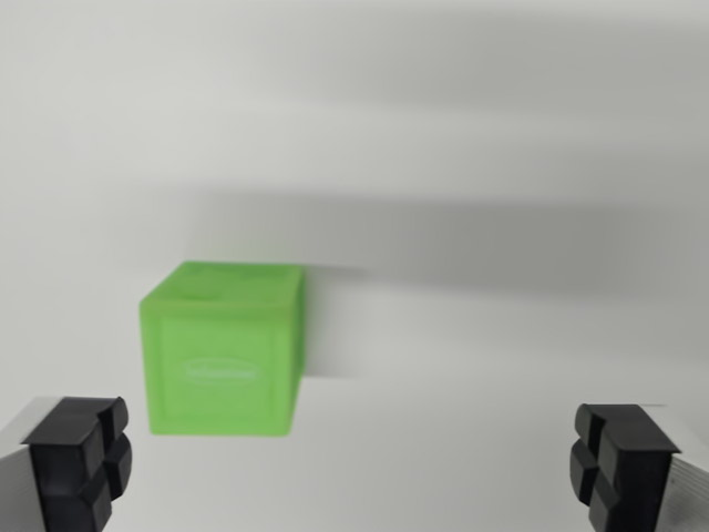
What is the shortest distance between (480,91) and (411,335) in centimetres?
11.0

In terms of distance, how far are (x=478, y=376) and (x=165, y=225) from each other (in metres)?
0.157

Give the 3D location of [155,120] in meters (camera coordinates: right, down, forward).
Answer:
(-0.085, -0.061, 0.232)

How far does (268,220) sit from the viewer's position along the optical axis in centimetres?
24.4

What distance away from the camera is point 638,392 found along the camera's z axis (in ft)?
0.872

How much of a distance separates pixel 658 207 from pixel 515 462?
0.136 metres

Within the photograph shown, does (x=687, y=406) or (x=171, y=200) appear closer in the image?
(x=171, y=200)

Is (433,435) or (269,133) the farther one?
(433,435)

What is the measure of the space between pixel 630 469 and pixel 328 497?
21.7cm

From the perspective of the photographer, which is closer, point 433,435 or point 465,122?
point 465,122

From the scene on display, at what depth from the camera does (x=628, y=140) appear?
23.3cm

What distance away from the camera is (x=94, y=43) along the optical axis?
0.223m

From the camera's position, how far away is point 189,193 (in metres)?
0.240

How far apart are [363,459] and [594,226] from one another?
0.153 meters

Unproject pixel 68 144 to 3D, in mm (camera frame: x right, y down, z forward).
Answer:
(-122, -51, 235)

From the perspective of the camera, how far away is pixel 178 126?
0.232m

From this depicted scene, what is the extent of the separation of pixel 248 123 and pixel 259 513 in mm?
191

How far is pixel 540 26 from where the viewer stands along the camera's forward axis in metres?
0.220

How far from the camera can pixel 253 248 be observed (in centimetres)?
24.8

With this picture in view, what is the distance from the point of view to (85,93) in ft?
0.751

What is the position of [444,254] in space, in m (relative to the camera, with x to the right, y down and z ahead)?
(0.036, -0.006, 0.247)
